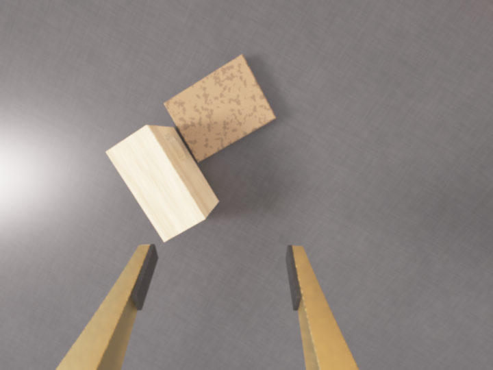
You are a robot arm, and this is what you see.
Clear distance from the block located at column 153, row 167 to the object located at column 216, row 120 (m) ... 0.004
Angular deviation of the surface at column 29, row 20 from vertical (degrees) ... 90
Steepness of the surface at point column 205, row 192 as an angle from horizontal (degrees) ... 90
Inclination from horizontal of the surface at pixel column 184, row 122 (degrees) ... 0
